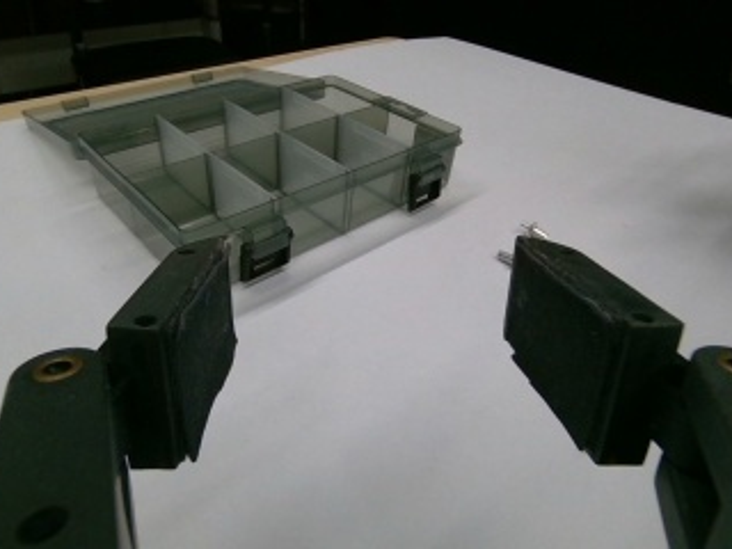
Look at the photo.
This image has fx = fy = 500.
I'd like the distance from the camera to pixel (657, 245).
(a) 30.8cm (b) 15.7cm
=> (a) 30.8cm
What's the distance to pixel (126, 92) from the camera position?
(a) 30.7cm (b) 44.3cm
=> (b) 44.3cm
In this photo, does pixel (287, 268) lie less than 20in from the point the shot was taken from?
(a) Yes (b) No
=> (a) Yes
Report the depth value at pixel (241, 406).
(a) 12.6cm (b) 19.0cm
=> (b) 19.0cm
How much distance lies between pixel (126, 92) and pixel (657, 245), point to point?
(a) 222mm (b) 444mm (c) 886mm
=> (b) 444mm
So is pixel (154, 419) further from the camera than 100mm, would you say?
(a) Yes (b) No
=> (b) No
